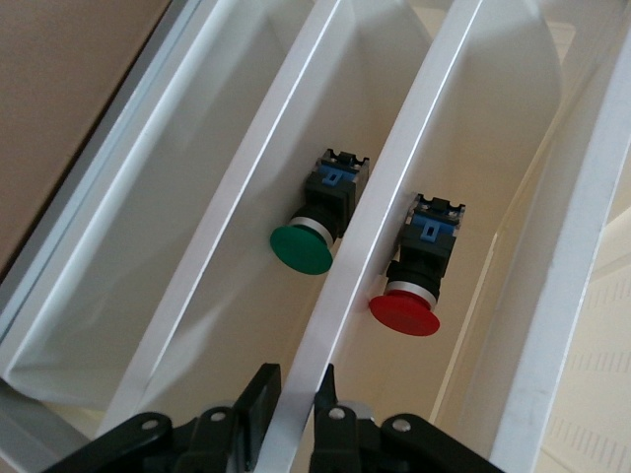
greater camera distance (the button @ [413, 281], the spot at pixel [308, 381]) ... The button @ [413, 281]
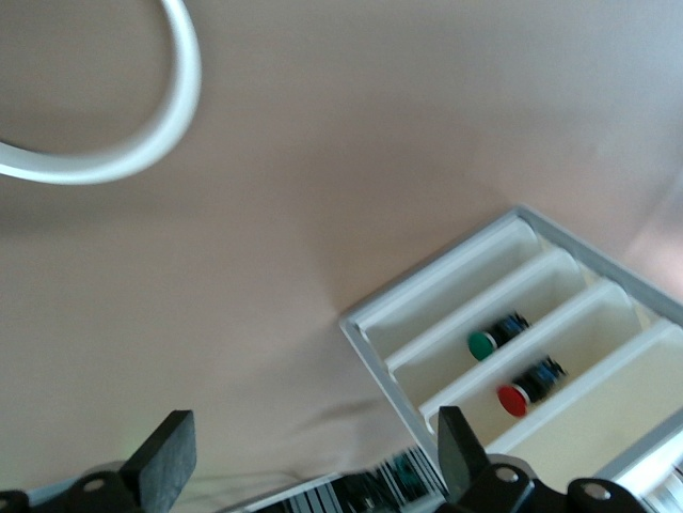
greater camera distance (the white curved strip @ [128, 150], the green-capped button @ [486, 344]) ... The green-capped button
